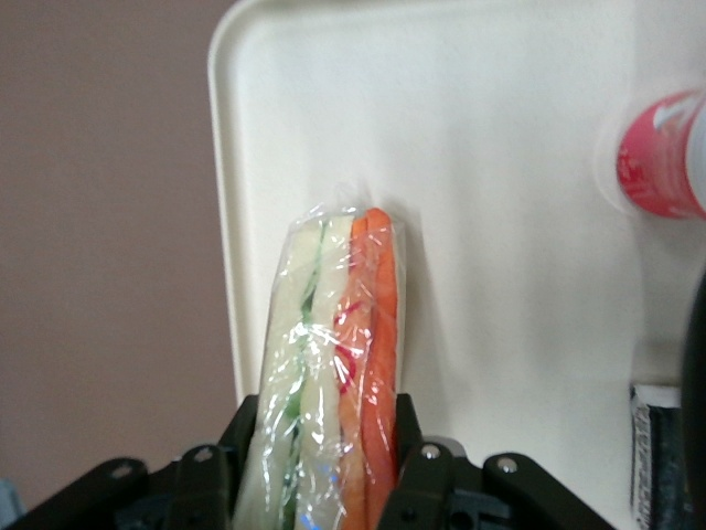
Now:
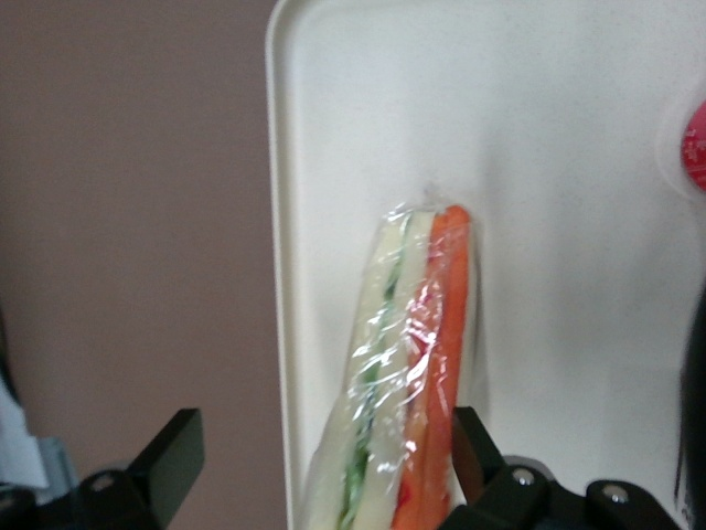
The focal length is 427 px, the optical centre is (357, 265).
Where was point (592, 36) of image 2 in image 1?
[527, 59]
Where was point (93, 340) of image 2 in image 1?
[44, 374]
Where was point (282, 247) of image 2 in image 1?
[235, 273]
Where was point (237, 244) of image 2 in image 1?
[190, 270]
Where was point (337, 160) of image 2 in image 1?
[285, 184]
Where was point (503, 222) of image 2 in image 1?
[452, 241]
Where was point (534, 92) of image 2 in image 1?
[475, 113]
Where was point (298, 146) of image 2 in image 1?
[246, 170]
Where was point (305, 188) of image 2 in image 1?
[255, 212]
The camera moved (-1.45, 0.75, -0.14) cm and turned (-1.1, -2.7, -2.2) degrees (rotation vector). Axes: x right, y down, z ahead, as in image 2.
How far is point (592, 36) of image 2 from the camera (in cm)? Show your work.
Same point in image 1: (527, 59)
Lens distortion: small
Corrected for the turn = (527, 59) rotated by (1.1, 2.7, 2.2) degrees = (561, 52)
Shift in x = 561 − 592 = -31 px
Pixels from centre = 561 − 357 = 204 px
Depth = (focal length × move right − pixels from centre × move ahead) / shift = (427 × (-1.45) − 204 × (-0.14)) / (-31) = (-619.15 − (-28.56)) / (-31) = -590.59 / (-31) = 19.1 cm
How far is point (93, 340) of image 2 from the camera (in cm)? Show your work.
Same point in image 1: (44, 374)
Lens distortion: small
Corrected for the turn = (44, 374) rotated by (1.1, 2.7, 2.2) degrees = (72, 351)
Shift in x = 72 − 93 = -21 px
Pixels from centre = 72 − 357 = -285 px
Depth = (focal length × move right − pixels from centre × move ahead) / shift = (427 × (-1.45) − (-285) × (-0.14)) / (-21) = (-619.15 − 39.9) / (-21) = -659.05 / (-21) = 31.4 cm
